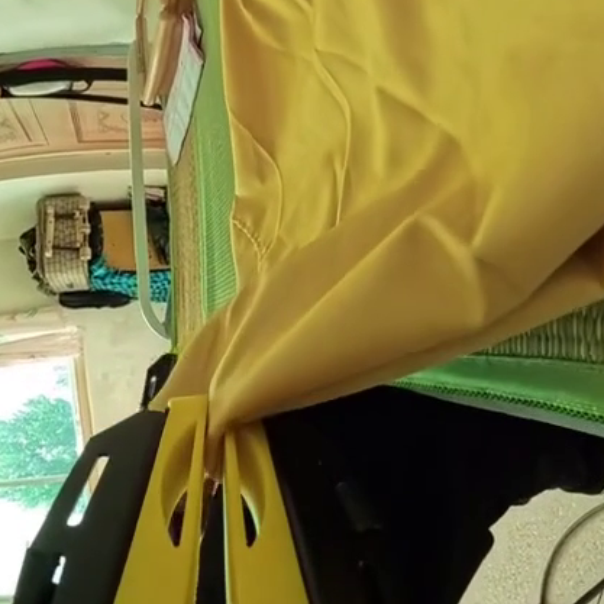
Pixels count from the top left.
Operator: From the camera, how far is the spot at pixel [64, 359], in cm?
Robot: 235.4 centimeters.
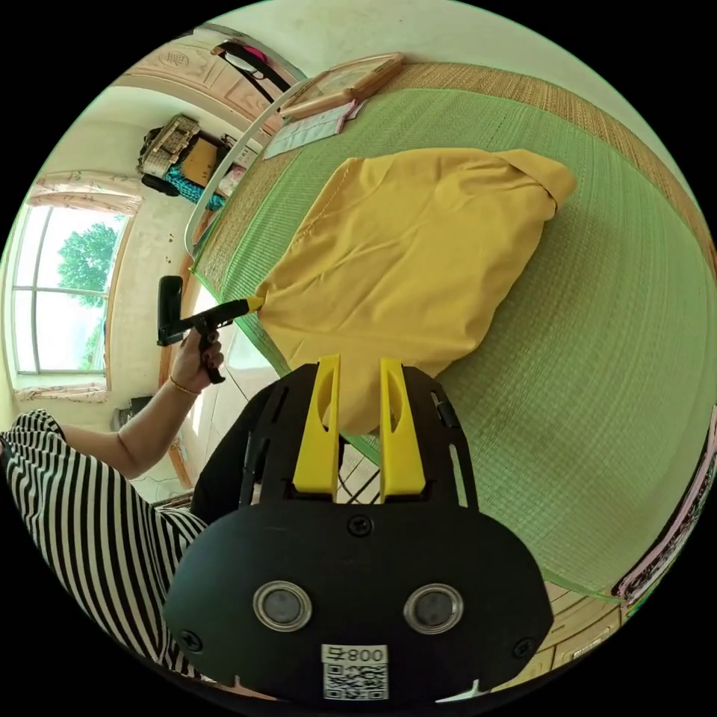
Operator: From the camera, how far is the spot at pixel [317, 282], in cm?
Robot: 25.1 centimeters.
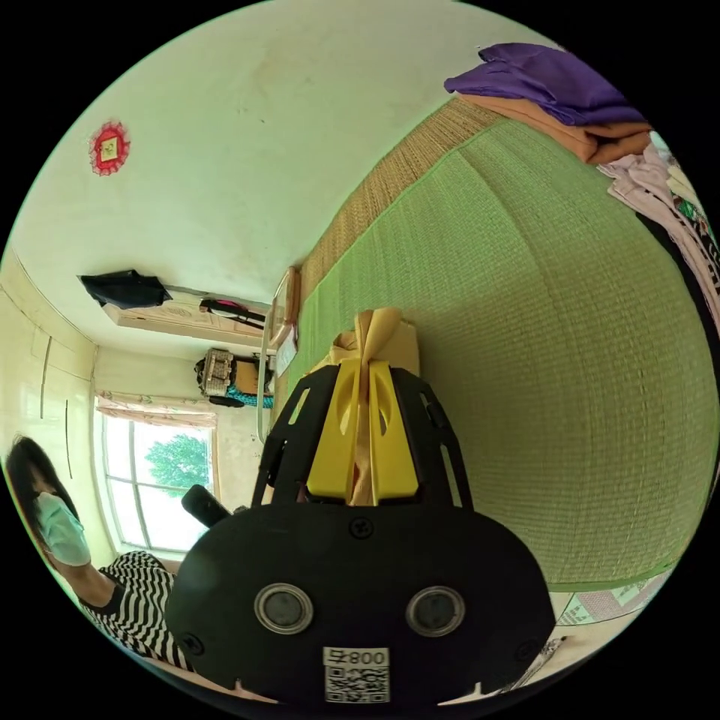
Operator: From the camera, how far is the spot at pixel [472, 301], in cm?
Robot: 24.3 centimeters.
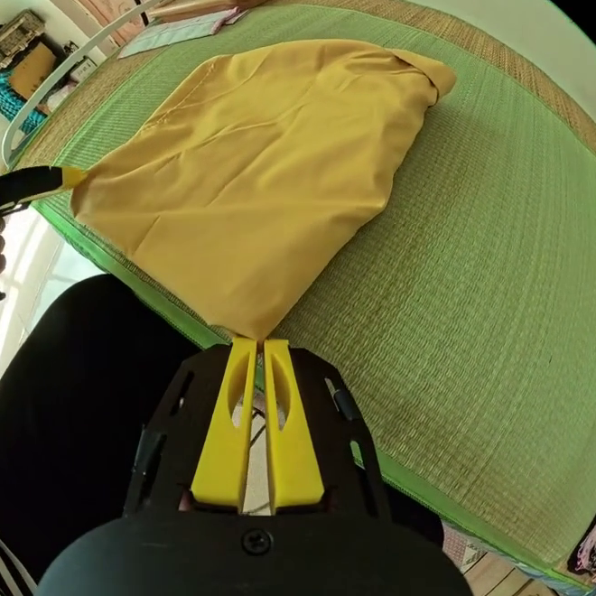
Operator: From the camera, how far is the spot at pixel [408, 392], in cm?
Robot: 17.0 centimeters.
